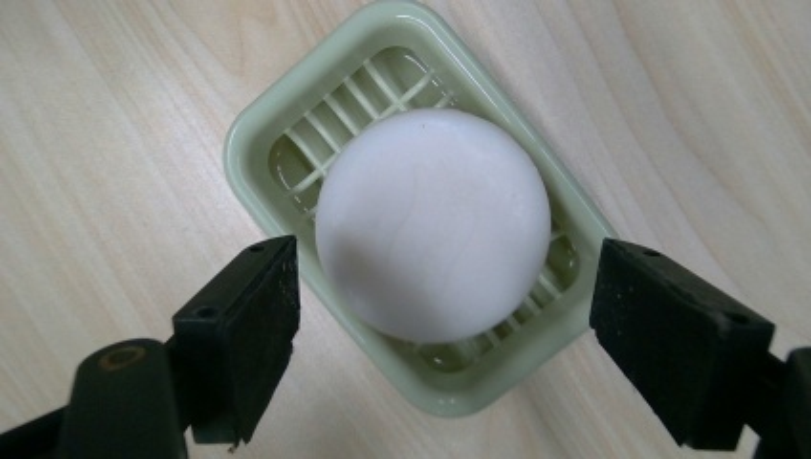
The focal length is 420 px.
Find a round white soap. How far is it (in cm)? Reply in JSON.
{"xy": [433, 234], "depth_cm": 10.8}
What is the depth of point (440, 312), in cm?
11.1
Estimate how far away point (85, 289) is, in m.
0.171
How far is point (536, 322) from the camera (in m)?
0.136
